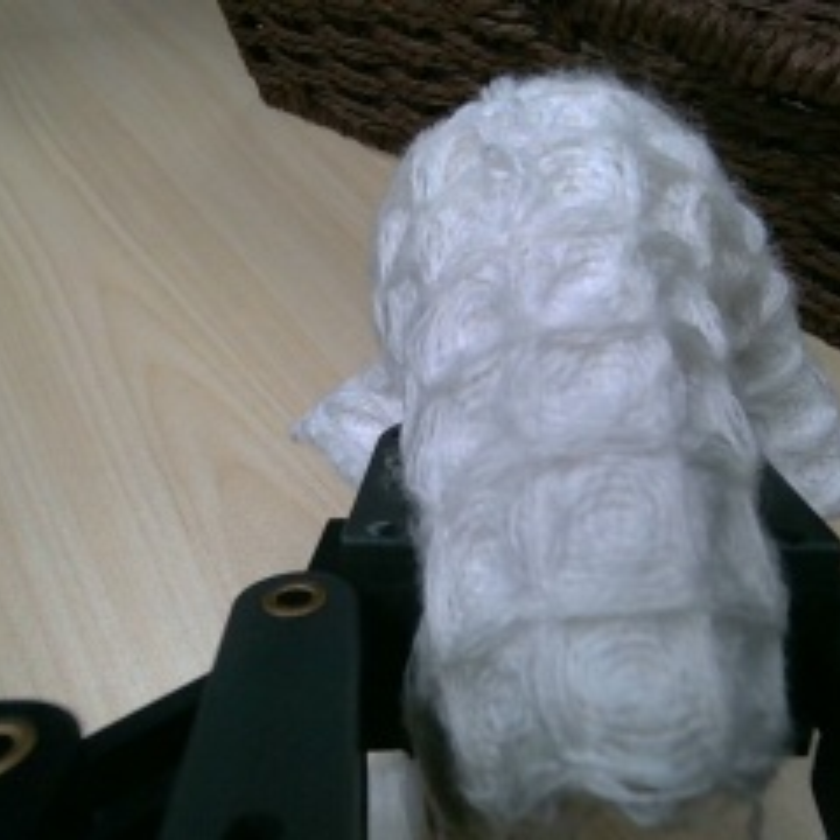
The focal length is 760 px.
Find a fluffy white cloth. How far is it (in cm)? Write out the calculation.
Position in the image: (593, 376)
Endpoints: (445, 123), (724, 788)
Size in pixels = √((724 - 445)² + (788 - 123)²) = 721 px
Physical size ≈ 6.8 cm
Distance from the camera = focal length × physical size / size in pixels = 760 × 6.8 / 721 = 7.2 cm
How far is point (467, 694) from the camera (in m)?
0.063
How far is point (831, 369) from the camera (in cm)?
18.3
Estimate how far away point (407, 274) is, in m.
0.082
